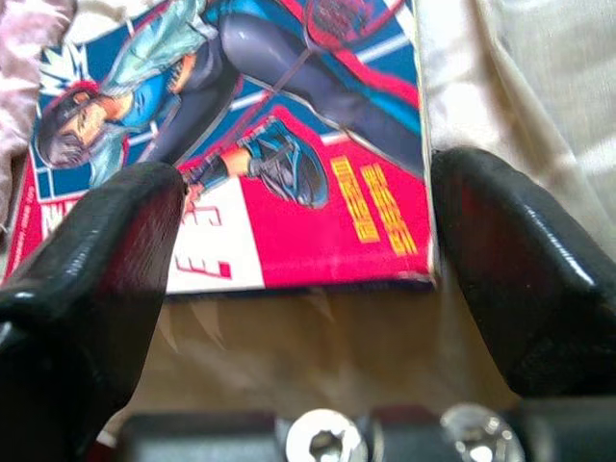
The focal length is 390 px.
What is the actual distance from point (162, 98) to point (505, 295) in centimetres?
15.9

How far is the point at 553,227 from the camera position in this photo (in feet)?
0.20

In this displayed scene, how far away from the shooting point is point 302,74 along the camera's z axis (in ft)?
0.43

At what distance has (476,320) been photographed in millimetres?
80

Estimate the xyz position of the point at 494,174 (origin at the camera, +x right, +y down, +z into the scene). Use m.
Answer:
(0.037, -0.010, 0.075)

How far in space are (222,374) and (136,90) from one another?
13.6 cm

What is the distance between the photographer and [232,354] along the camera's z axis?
0.14 m

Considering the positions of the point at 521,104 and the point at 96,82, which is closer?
the point at 521,104

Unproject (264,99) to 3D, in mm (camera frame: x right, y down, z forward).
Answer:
(-15, -46, 139)

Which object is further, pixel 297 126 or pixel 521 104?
pixel 297 126

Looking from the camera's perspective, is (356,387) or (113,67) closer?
(356,387)

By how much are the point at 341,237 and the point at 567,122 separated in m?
0.06

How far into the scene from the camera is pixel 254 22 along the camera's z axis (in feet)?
0.50

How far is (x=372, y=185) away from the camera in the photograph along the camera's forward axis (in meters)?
0.11

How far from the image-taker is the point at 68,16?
0.26 metres

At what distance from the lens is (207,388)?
145 millimetres

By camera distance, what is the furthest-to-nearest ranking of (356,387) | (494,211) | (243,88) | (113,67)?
(113,67) → (243,88) → (356,387) → (494,211)

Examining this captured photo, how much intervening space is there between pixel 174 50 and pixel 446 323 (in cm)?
16.3

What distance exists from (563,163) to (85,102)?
0.22 metres

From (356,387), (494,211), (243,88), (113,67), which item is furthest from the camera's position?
(113,67)

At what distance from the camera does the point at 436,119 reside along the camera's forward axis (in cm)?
11.1

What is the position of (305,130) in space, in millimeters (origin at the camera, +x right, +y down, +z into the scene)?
(0, -32, 125)

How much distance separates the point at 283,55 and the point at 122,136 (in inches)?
3.47
